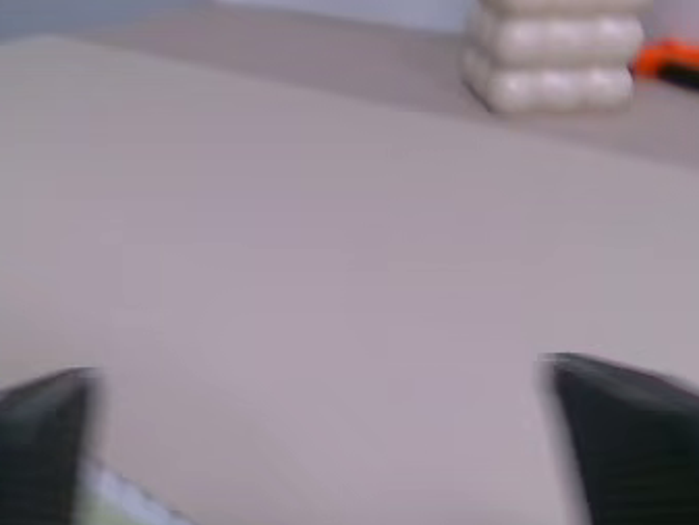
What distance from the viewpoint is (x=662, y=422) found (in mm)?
80

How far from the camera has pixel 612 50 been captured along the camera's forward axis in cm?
50.6

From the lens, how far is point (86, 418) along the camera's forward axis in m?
0.096

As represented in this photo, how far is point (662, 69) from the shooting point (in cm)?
57.7

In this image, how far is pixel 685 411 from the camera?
0.262ft

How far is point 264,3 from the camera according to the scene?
0.798 m

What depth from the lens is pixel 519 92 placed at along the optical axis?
1.659ft

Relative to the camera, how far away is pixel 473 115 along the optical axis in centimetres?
50.9
